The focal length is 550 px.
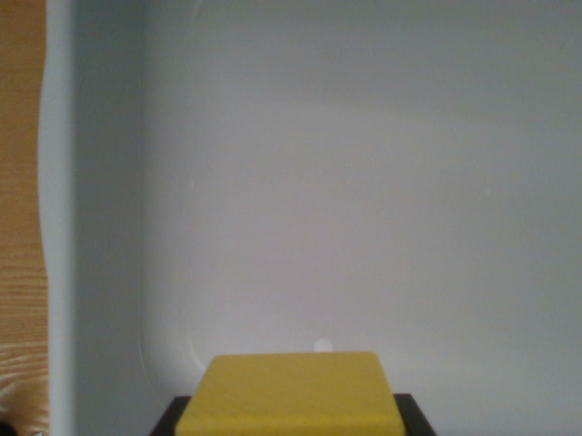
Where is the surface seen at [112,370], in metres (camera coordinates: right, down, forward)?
(-0.131, 0.105, 0.401)

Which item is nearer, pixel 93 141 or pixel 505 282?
pixel 93 141

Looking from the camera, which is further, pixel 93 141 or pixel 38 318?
pixel 38 318

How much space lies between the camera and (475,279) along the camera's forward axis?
0.437 meters

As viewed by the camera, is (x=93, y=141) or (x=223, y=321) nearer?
(x=93, y=141)

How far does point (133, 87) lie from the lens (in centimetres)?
41.8

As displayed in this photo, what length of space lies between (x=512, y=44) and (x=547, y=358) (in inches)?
9.59

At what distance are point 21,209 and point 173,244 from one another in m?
0.127

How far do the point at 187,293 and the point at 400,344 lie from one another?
17.5cm

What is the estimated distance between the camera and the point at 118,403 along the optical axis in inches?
16.03

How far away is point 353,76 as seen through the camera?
43.0 cm

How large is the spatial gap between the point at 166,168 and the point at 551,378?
345mm

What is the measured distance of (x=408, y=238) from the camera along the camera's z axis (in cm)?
43.7

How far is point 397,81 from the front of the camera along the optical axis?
429 millimetres

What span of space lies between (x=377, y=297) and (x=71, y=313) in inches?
8.85

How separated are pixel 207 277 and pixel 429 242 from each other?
178 millimetres

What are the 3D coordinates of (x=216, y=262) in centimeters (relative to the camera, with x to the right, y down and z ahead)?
(-6.3, 3.0, 44.5)

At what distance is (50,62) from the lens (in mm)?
338

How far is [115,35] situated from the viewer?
0.392 metres

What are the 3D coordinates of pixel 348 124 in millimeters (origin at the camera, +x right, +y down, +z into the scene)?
(42, -78, 433)

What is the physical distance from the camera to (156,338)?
0.449 metres
